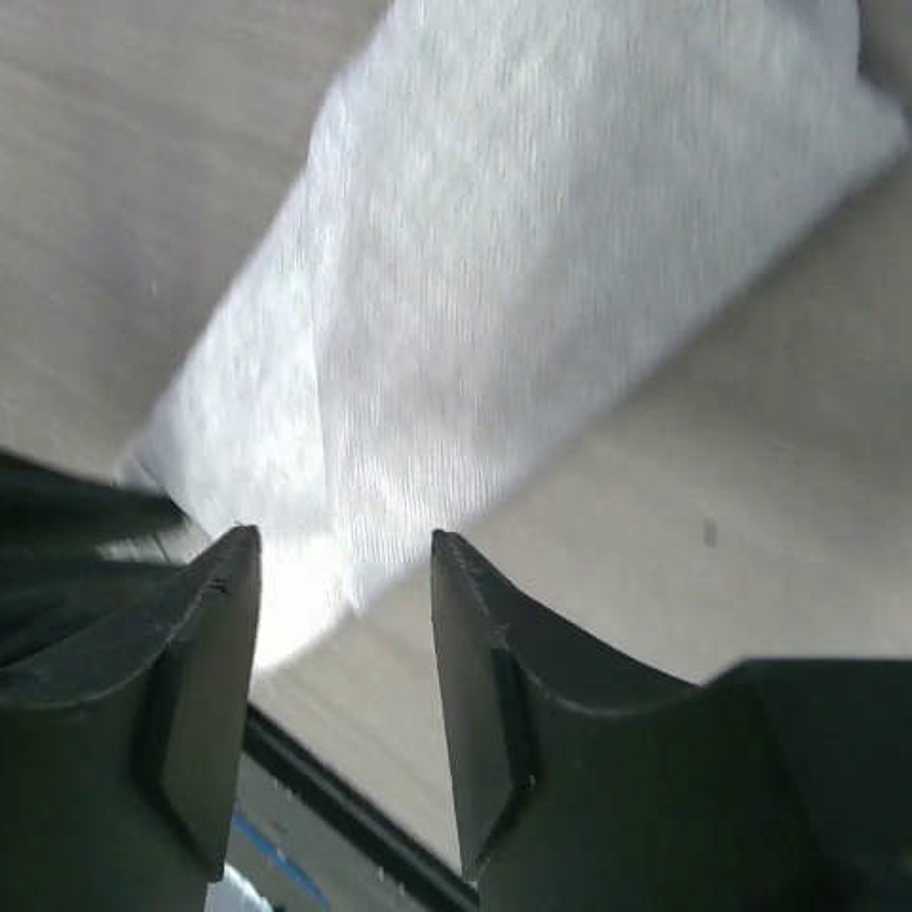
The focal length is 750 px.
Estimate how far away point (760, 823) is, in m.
0.034
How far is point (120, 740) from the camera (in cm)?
6.0
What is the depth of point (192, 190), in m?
0.225
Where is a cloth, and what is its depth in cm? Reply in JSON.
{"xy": [540, 185], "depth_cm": 15.5}
